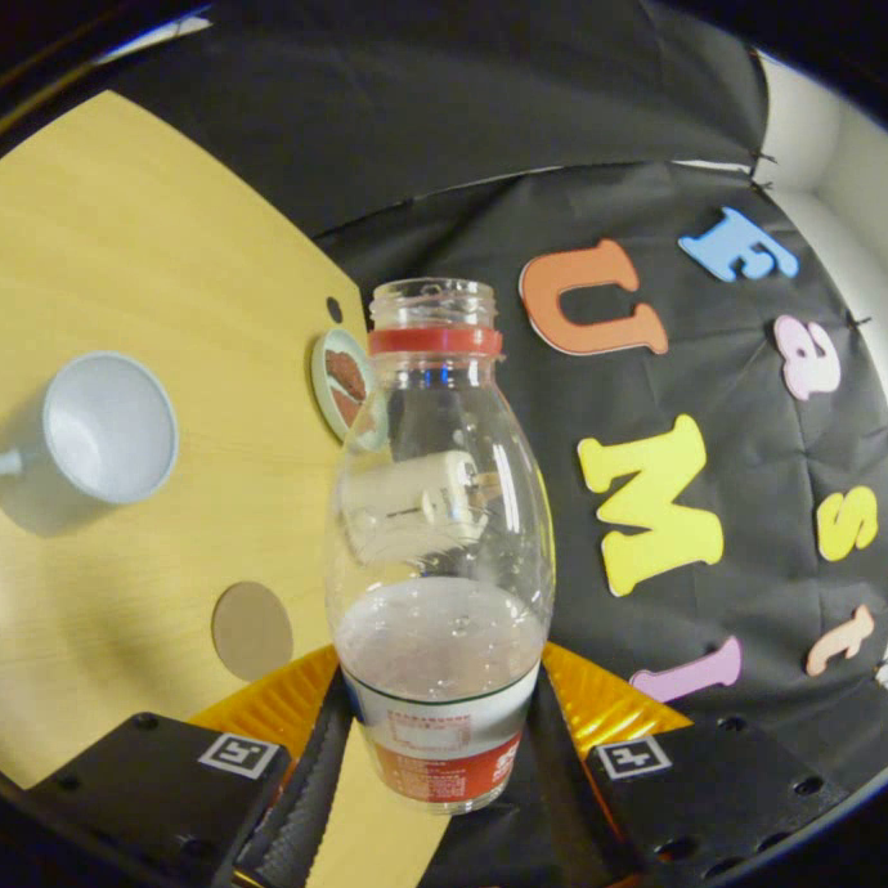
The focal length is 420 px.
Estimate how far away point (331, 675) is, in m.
0.12
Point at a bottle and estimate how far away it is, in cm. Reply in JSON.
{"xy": [442, 525], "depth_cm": 9.0}
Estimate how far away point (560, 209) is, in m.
0.83
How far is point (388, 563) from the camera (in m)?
0.09
